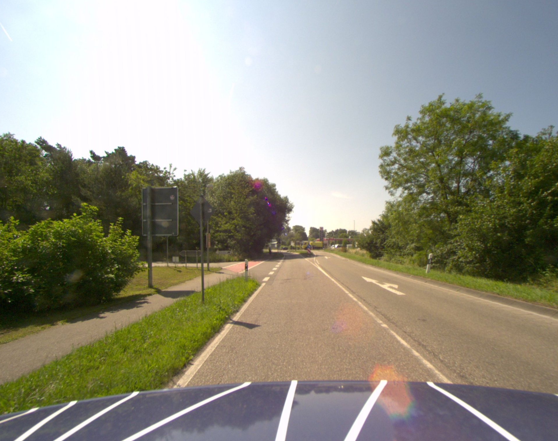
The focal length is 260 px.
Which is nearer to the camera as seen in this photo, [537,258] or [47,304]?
[47,304]

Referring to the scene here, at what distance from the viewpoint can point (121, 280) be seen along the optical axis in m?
8.46

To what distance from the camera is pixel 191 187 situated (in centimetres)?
3768

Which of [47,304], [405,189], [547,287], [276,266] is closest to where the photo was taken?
[47,304]

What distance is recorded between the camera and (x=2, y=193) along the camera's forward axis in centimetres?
2842

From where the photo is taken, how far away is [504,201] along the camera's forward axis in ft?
34.0

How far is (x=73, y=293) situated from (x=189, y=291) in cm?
393

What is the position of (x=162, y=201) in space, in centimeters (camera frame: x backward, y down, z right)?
(-1246, -81, -519)

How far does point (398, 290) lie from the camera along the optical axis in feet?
29.5

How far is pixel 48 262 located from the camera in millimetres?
7761

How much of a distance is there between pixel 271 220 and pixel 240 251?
9568mm

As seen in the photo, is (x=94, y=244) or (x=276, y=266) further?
(x=276, y=266)

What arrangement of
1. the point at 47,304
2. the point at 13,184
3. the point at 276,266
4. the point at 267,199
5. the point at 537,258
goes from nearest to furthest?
the point at 47,304 < the point at 537,258 < the point at 276,266 < the point at 13,184 < the point at 267,199

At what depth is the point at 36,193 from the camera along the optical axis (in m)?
30.4

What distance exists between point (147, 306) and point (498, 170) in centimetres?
1409

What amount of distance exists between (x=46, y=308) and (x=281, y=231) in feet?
163

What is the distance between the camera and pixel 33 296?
7.44 m

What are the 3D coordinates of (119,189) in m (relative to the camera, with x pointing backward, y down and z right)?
(-31.83, -3.30, -17.92)

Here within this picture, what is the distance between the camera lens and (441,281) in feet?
30.5

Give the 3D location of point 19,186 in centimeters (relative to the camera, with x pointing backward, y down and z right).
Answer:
(-2983, -334, -2672)

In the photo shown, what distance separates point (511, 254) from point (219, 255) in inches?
1041

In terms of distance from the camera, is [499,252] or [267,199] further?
[267,199]

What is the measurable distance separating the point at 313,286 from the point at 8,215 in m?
37.9
